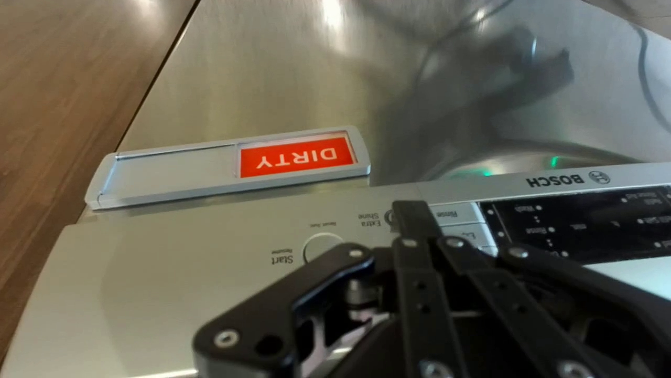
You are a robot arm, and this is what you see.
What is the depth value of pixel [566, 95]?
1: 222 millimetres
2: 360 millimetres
2: 360 millimetres
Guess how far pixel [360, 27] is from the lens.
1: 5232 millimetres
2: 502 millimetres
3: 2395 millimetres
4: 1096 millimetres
2: 502 millimetres
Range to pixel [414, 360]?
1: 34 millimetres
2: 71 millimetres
2: 71 millimetres
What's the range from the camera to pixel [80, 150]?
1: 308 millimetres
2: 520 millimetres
1: 308 millimetres
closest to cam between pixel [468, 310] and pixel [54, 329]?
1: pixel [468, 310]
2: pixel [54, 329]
1: pixel [468, 310]
